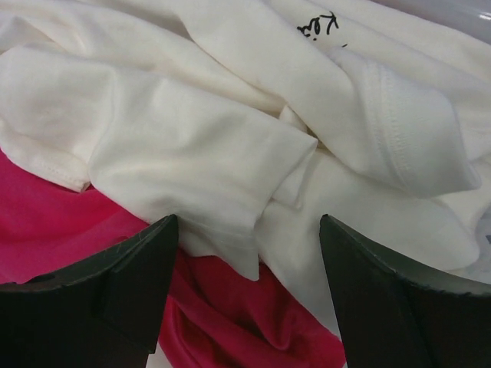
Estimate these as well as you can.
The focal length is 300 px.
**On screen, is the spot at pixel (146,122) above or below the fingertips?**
above

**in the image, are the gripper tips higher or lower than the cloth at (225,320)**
higher

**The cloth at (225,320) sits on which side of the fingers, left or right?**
left

